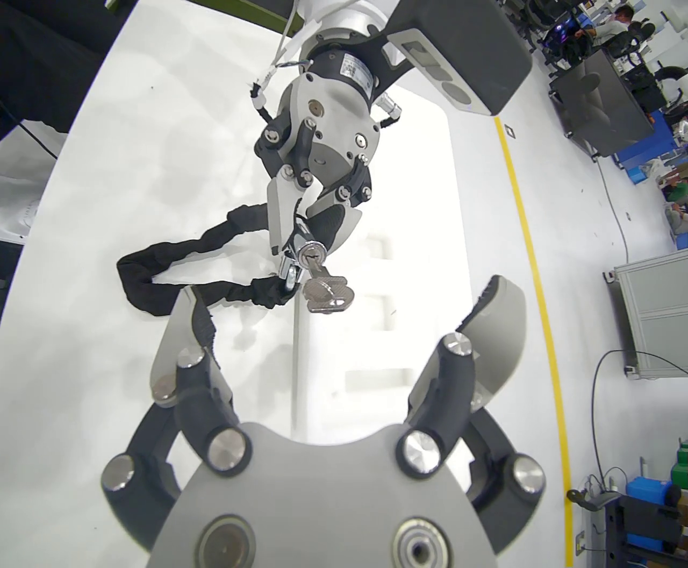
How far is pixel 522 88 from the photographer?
242.0 cm

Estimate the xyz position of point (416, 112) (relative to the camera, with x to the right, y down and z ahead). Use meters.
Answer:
(0.178, -0.343, 0.516)

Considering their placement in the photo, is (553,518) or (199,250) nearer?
(199,250)

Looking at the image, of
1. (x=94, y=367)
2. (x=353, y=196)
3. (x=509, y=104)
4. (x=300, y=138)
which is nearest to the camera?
(x=300, y=138)

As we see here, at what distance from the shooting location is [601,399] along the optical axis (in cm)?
165.6

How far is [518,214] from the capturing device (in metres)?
1.73

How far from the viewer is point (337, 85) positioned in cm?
18.4

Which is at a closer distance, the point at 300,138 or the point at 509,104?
the point at 300,138

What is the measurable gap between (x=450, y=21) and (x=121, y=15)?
2.291 ft

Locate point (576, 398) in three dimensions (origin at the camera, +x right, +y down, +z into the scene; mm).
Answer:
(1595, 786, 1519)

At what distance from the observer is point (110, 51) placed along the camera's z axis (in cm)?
31.5

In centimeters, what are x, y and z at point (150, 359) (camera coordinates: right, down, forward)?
(-18.7, 8.5, 26.1)

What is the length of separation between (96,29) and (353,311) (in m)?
0.67

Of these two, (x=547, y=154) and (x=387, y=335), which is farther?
(x=547, y=154)

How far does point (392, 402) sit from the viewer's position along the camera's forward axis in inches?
12.09

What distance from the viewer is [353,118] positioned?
0.19m

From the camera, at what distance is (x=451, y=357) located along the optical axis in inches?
2.91

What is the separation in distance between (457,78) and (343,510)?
0.561 ft

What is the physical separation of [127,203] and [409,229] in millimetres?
371

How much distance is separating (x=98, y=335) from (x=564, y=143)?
3.88m

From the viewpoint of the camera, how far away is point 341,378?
29.4 centimetres

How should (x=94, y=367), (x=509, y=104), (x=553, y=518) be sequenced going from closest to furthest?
1. (x=94, y=367)
2. (x=553, y=518)
3. (x=509, y=104)

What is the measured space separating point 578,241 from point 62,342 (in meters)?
3.04
